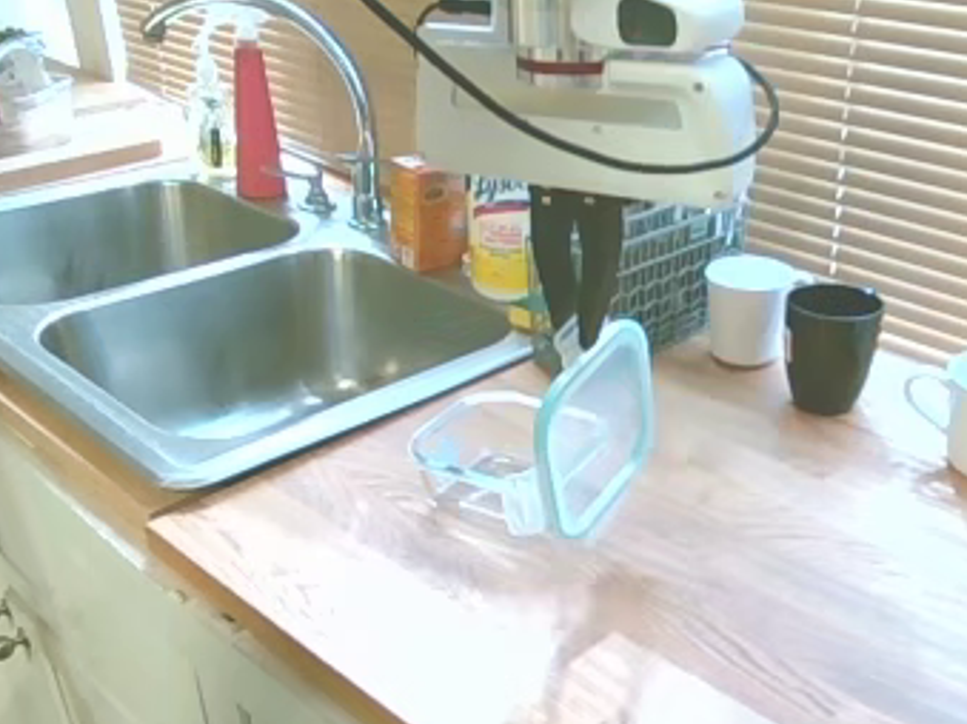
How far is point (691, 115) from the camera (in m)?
0.558
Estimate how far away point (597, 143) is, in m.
0.593
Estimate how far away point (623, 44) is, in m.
0.544
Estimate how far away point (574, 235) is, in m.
0.633
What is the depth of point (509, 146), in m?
0.621
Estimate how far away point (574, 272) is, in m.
0.654
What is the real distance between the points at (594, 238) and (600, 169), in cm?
4.3
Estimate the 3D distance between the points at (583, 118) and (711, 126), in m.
0.077
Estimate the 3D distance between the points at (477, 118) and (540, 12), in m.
0.090
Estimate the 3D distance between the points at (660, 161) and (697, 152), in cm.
2.2
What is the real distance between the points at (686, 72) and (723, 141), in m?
0.038
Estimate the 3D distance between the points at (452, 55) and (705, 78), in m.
0.156
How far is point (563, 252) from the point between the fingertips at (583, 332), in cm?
5.5
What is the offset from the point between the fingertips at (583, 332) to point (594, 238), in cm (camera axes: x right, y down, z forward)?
0.7, -4.8, -4.7
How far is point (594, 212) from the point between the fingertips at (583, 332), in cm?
8.2
